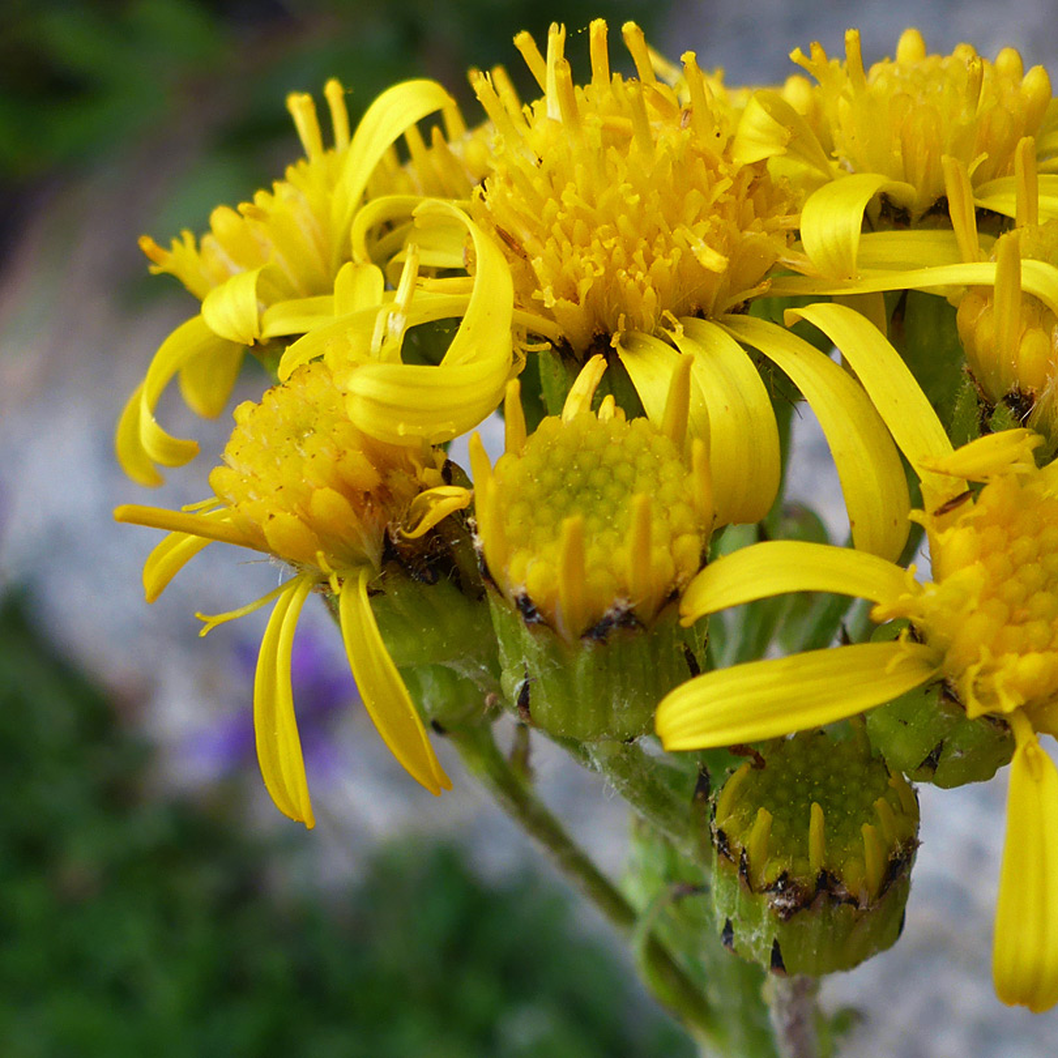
**Please determine how far apart the flower cluster at 685,453 and the green stem at 581,877 are. Answer in meters. Round it.**
Approx. 0.02 m

**Please determine how far apart the green flower bud at 813,853 and the yellow flower at 1019,660 are. Answer in meters. Round it.**
Approx. 0.01 m

**Estimate the distance from the camera to the yellow ray petal at 938,281. Answer in meters. Round it.**
Approx. 0.05 m

